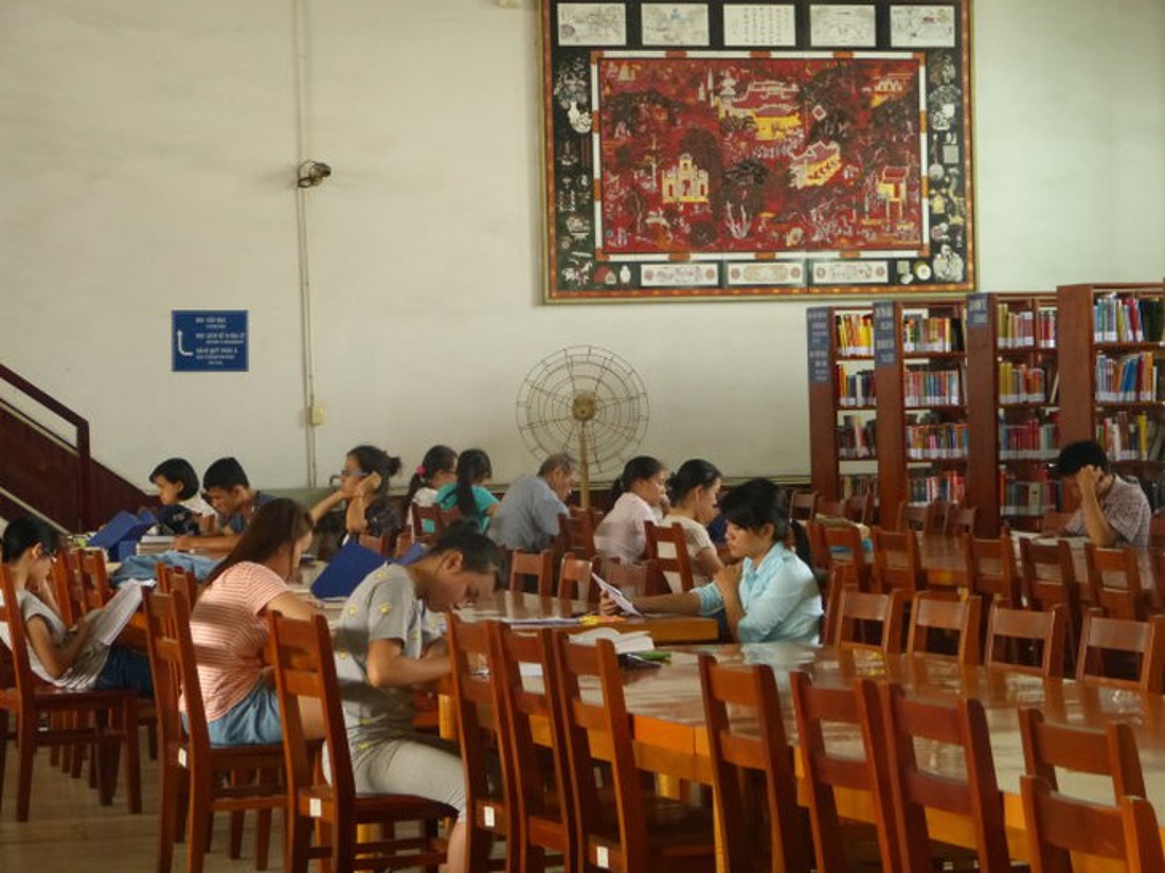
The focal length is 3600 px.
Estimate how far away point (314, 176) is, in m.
23.440
